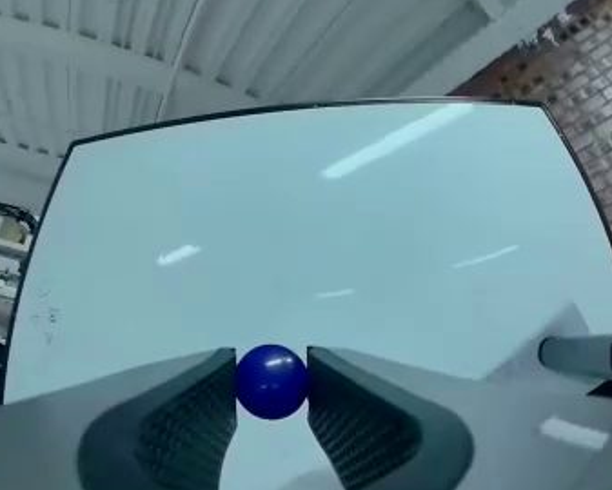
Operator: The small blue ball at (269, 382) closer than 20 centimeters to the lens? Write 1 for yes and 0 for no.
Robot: 1
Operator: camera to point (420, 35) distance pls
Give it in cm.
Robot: approx. 137.4 centimeters
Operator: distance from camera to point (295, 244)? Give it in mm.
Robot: approx. 407 millimeters
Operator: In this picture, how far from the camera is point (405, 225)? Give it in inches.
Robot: approx. 16.1 inches
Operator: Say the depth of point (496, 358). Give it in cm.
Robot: approx. 33.2 centimeters
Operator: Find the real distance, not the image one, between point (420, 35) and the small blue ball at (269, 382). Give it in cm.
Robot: approx. 199.3 centimeters
